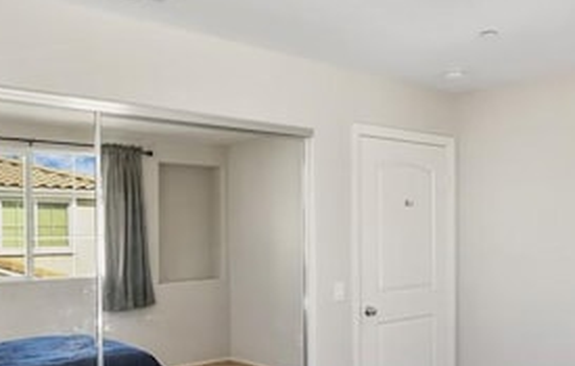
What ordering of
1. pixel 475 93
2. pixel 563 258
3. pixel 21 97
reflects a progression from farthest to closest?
pixel 475 93
pixel 563 258
pixel 21 97

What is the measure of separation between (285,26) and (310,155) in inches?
32.3

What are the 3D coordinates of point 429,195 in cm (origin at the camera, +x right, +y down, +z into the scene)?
(99, 8, 435)

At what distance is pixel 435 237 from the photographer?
4370 millimetres

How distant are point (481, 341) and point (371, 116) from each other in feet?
5.75

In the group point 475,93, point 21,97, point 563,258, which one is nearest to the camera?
point 21,97

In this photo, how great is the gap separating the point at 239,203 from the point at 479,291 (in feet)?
6.09

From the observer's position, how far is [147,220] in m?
3.33

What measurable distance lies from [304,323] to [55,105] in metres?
1.65

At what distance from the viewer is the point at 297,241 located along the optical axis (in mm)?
3728

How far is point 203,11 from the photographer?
124 inches

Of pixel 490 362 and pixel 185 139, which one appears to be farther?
pixel 490 362

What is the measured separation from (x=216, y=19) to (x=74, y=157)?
91cm

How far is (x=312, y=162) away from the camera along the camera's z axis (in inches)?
150

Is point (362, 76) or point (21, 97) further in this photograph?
point (362, 76)

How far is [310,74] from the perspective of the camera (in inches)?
152

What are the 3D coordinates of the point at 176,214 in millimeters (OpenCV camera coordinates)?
(-519, 168, 3384)

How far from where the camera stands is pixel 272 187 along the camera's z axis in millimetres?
3696

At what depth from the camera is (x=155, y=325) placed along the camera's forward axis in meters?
3.30

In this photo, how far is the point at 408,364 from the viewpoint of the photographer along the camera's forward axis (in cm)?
415

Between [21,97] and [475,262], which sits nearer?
[21,97]

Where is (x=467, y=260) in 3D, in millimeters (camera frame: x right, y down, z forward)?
(1285, 551, 4411)

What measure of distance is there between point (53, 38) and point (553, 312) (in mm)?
3067
